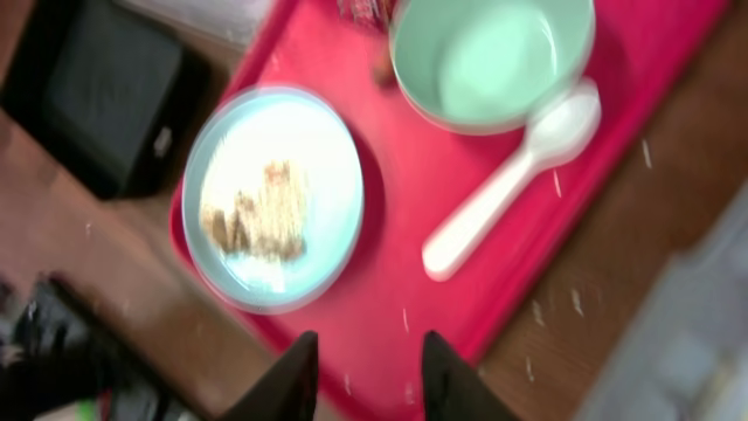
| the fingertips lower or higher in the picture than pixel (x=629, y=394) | higher |
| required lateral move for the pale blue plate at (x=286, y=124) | left |
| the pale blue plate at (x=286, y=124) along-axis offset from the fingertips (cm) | 26 |
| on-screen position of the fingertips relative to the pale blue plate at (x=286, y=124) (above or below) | below |
